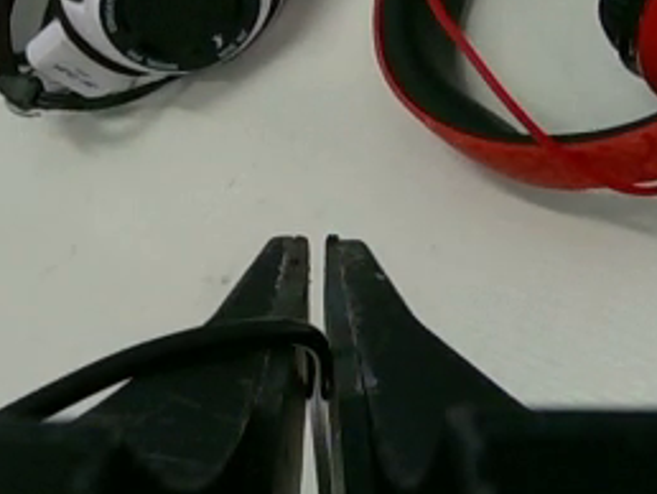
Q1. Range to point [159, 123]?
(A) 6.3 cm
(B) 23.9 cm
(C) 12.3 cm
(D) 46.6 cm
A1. D

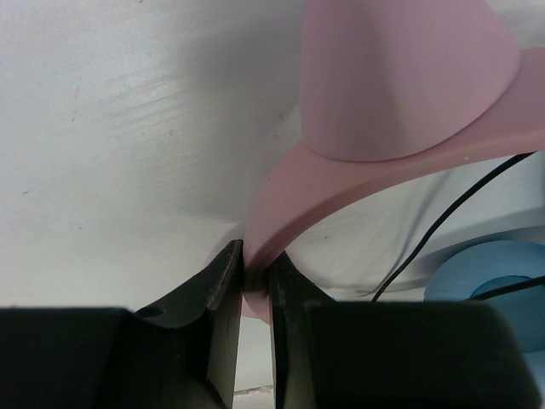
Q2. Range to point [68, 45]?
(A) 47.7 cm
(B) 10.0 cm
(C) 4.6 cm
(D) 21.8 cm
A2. B

